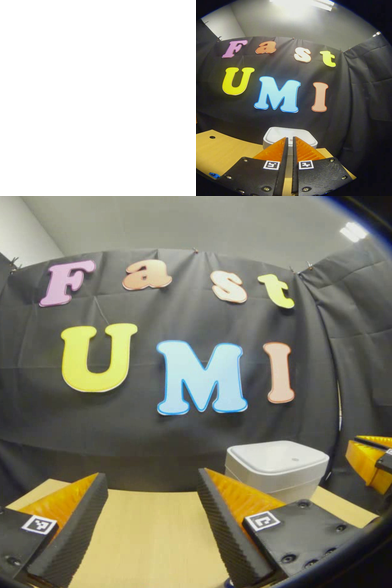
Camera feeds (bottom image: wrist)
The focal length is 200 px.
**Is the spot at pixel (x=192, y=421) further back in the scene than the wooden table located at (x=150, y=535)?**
Yes.

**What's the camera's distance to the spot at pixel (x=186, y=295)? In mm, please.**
Approx. 807mm.

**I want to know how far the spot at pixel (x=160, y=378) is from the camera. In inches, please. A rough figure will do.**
Approx. 30in.

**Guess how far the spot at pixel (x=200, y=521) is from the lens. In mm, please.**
Approx. 544mm.

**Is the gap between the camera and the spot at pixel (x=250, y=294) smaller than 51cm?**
No.

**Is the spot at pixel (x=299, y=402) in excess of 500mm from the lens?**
Yes.

